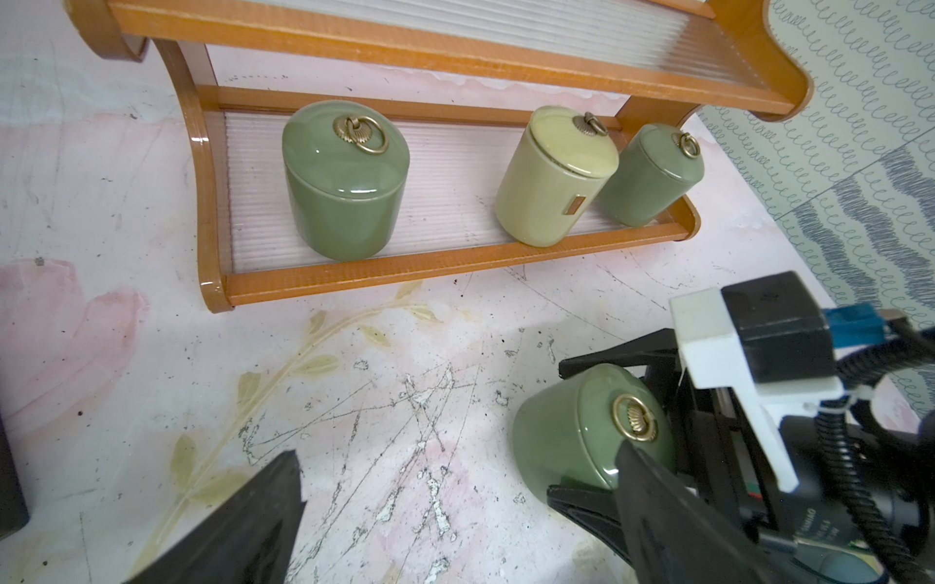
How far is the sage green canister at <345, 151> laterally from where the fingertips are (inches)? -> Estimate: 2.6 in left.
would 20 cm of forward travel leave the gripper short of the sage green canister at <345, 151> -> nope
